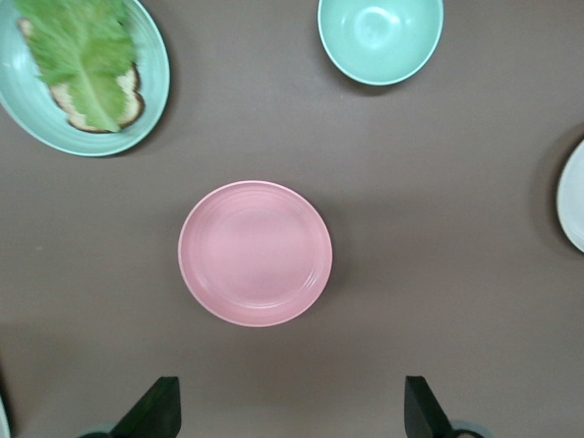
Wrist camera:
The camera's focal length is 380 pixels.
### Say right or left: where is the light blue plate at 379,41 relative to the gripper jaws in the photo?
Right.

### Could you work out how the pink plate at 257,246 must move to reach the light blue plate at 379,41, in terms of the camera's left/right, up/down and forward/back?
15.4 cm right, then 24.2 cm up, then 7.0 cm back.

